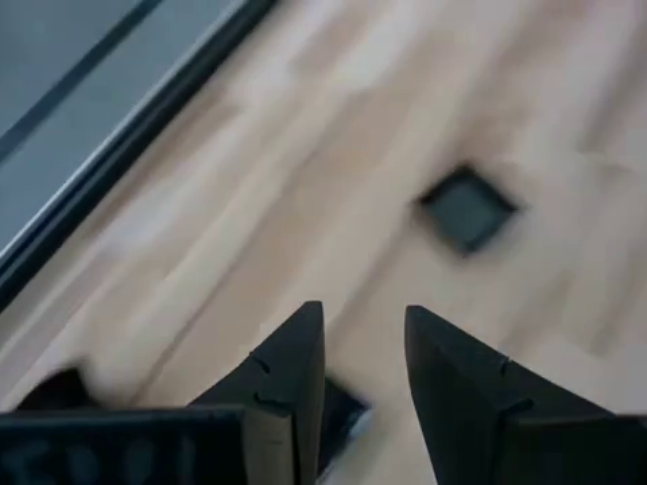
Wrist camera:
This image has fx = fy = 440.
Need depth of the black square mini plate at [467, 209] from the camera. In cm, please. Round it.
35
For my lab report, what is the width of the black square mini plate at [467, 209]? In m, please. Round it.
0.06
